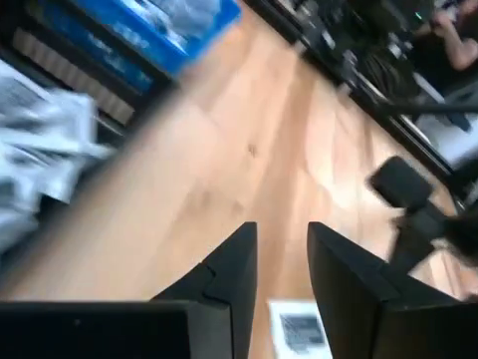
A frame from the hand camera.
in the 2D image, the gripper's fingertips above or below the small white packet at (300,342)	above
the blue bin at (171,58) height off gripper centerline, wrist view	up: 60 millimeters
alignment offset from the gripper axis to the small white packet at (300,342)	right: 20 millimeters and down: 119 millimeters
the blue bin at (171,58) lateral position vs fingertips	left: 67 millimeters
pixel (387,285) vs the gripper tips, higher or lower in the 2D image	lower
